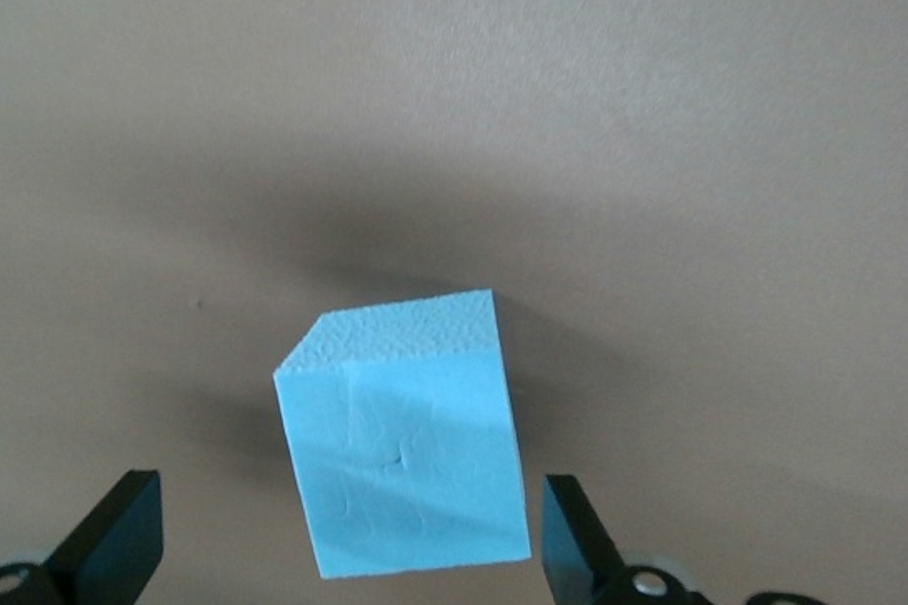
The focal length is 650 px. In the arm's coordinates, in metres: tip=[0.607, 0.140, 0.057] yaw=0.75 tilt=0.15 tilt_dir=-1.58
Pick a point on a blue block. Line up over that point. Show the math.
Blue block: at (395, 409)
Where the gripper would land: (354, 486)
Offset right in the image ~ 0.012 m
Offset up in the image ~ 0.024 m
Image right, in the arm's axes = (cos(yaw), sin(yaw)) = (cos(0.75), sin(0.75)) = (0.732, 0.682)
Image up, in the arm's axes = (-sin(yaw), cos(yaw)) = (-0.682, 0.732)
Move = offset right * image right + offset up * image up = 0.012 * (0.732, 0.682) + 0.024 * (-0.682, 0.732) = (-0.008, 0.026) m
Target = tip + move = (0.607, 0.140) + (-0.008, 0.026) = (0.599, 0.166) m
Length of the move = sqrt((-0.008)**2 + 0.026**2) = 0.027 m
Lined up before the move (within 0.02 m)? 0.027 >= 0.02, so no
